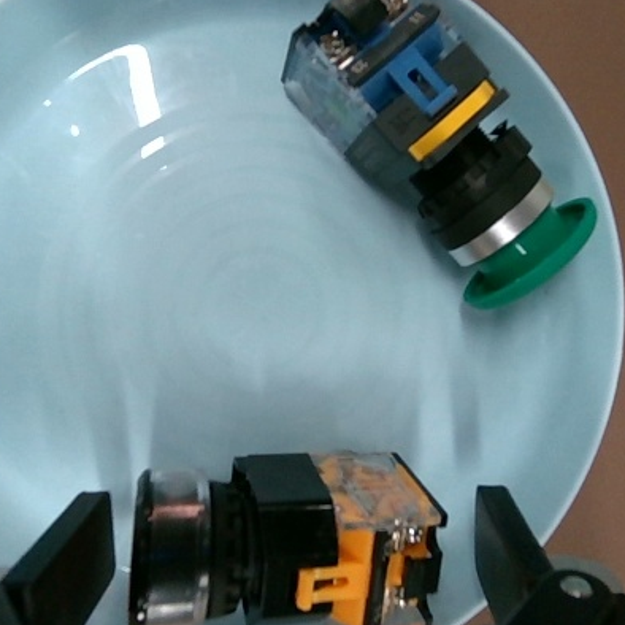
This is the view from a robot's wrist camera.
What's the left-right and up-down distance between where the gripper is pointing and the light blue plate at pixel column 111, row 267?

Left 1.9 inches / up 2.5 inches

What distance is the light blue plate from the camera at?

6.2 inches

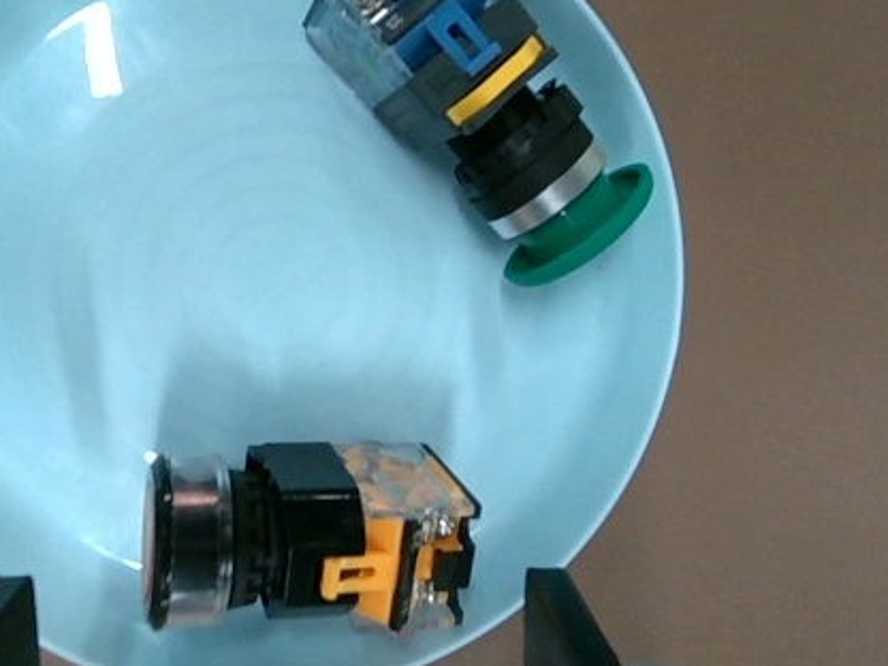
What's the left-right and up-down distance between where the gripper is pointing and the light blue plate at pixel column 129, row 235?

Left 1.5 inches / up 2.7 inches

What distance is the light blue plate from the camera at?

7.5 inches

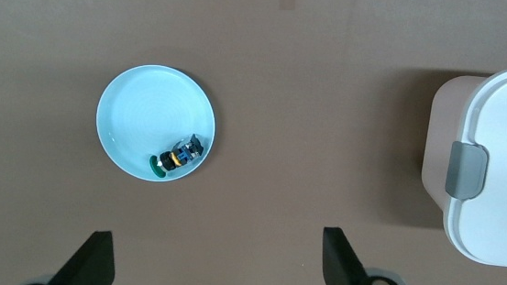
What's the left-right and up-down distance between where the gripper is pointing and the light blue plate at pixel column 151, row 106?

Left 5.3 inches / up 0.8 inches

What distance is the light blue plate from the camera at?

21.9 inches

